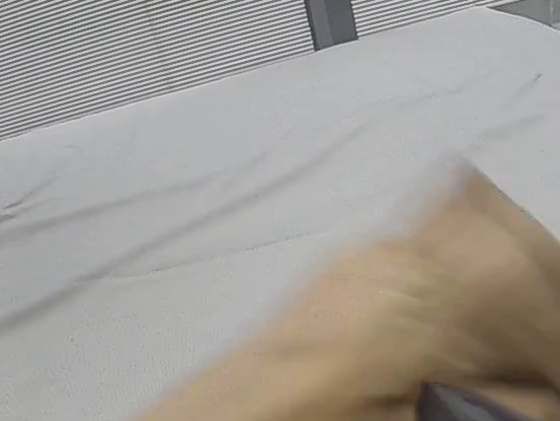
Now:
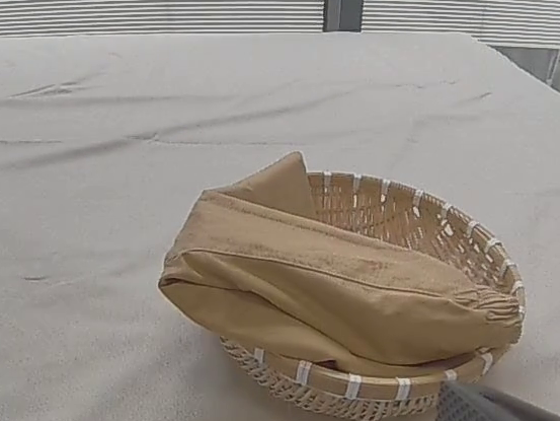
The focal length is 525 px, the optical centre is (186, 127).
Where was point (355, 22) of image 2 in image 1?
[349, 30]
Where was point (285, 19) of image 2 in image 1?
[276, 47]
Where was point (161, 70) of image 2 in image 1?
[126, 158]
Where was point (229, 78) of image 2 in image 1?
[210, 149]
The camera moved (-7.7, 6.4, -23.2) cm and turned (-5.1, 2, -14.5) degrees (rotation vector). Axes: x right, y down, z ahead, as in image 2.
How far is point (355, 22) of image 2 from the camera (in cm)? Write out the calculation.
Same point in image 1: (349, 30)
Lens distortion: too large to triangulate
Depth by eye ≈ 141.1 cm
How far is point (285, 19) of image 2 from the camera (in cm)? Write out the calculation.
Same point in image 1: (276, 47)
Lens distortion: small
With the camera's turn undone = (276, 47) rotated by (5.1, -2, 14.5) degrees = (282, 23)
Disparity in y = 23 - 19 = 4 px, too small to triangulate
Depth by eye ≈ 153.1 cm
